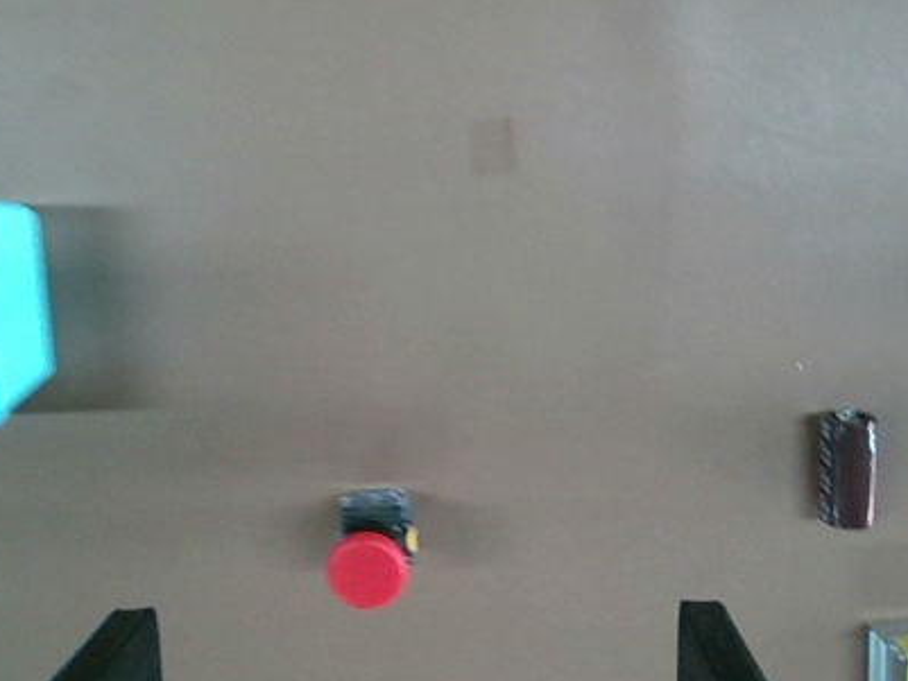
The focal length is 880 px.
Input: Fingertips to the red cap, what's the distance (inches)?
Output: 10.6
